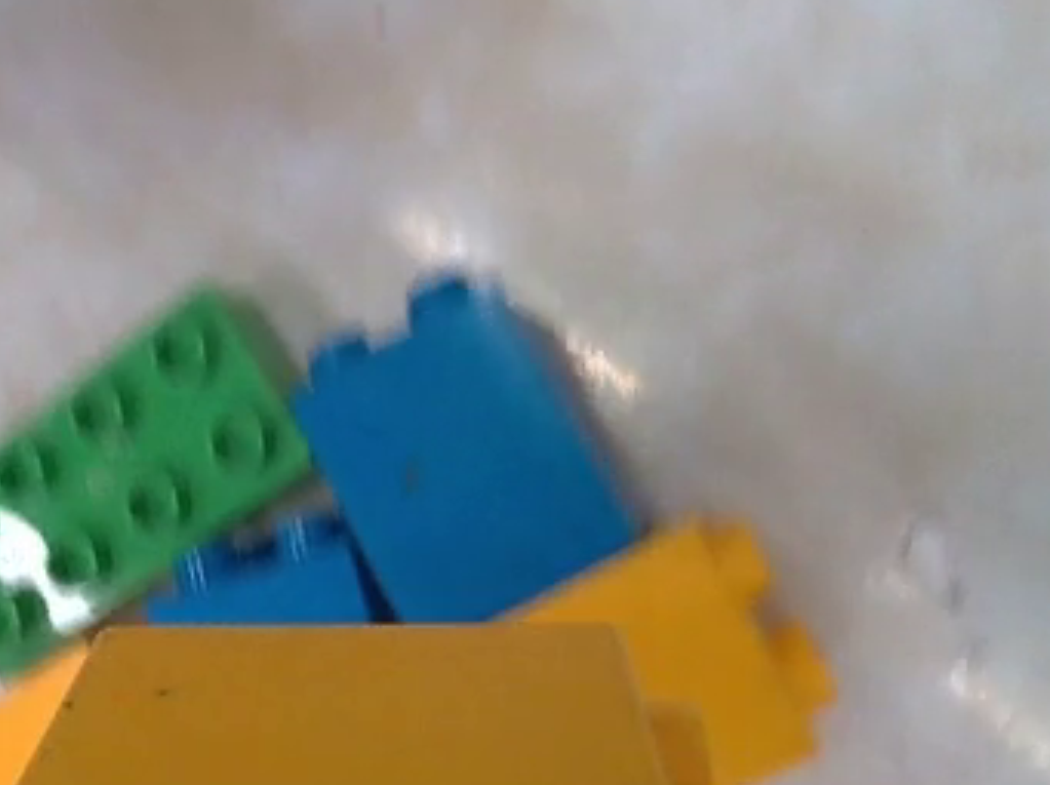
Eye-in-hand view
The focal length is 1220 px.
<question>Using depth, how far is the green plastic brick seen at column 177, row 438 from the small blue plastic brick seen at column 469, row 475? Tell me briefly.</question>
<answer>approx 48mm</answer>
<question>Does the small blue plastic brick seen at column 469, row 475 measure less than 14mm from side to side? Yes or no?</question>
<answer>No.</answer>
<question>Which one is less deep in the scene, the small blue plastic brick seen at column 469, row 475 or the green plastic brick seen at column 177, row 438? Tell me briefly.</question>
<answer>The small blue plastic brick, I think.</answer>
